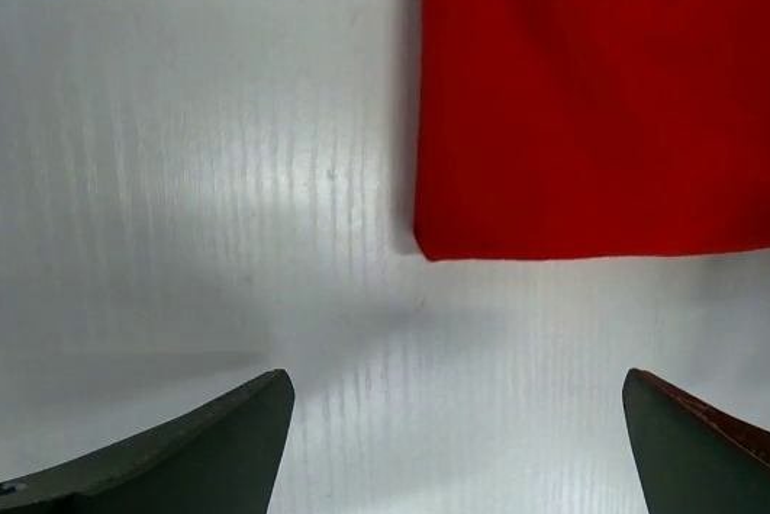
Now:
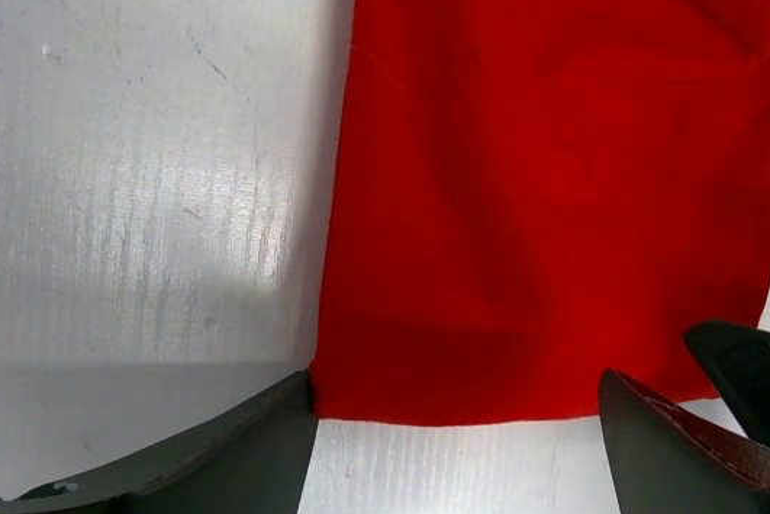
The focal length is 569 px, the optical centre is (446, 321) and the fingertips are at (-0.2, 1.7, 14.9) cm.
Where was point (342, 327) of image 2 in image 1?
[439, 173]
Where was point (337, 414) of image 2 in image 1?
[442, 255]
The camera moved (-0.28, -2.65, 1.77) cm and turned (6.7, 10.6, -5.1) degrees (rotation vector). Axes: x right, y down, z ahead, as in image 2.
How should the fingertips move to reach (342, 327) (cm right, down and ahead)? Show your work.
Match in image 1: (439, 173)
Lens distortion: small
With the camera's turn undone = (439, 173) rotated by (-6.7, -10.6, 5.1) degrees = (344, 236)
Shift in y = 236 − 327 = -91 px
Pixels from centre = 236 − 321 = -85 px
Depth = (focal length × move down − pixels from centre × move ahead) / shift = (569 × (-2.65) − (-85) × 1.77) / (-91) = (-1507.85 − (-150.45)) / (-91) = -1357.4 / (-91) = 14.9 cm
Right of the camera = (x − centre x) × depth / focal length = (342 − 446) × 14.9 / 569 = -2.7 cm
Down from the camera = (y − centre y) × depth / focal length = (327 − 321) × 14.9 / 569 = 0.2 cm
Offset = (right, down, depth) − fingertips = (-2.7, 0.2, 14.9) − (-0.2, 1.7, 14.9) = (-2.5, -1.5, 0.0) cm
Between the fingers? maybe
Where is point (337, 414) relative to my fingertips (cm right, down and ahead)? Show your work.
Match in image 1: (442, 255)
Lens distortion: small
With the camera's turn undone = (442, 255) rotated by (-6.7, -10.6, 5.1) degrees = (339, 317)
Shift in y = 317 − 414 = -97 px
Pixels from centre = 317 − 321 = -4 px
Depth = (focal length × move down − pixels from centre × move ahead) / shift = (569 × (-2.65) − (-4) × 1.77) / (-97) = (-1507.85 − (-7.08)) / (-97) = -1500.77 / (-97) = 15.5 cm
Right of the camera = (x − centre x) × depth / focal length = (337 − 446) × 15.5 / 569 = -3.0 cm
Down from the camera = (y − centre y) × depth / focal length = (414 − 321) × 15.5 / 569 = 2.5 cm
Offset = (right, down, depth) − fingertips = (-3.0, 2.5, 15.5) − (-0.2, 1.7, 14.9) = (-2.8, 0.8, 0.6) cm
Between the fingers? maybe
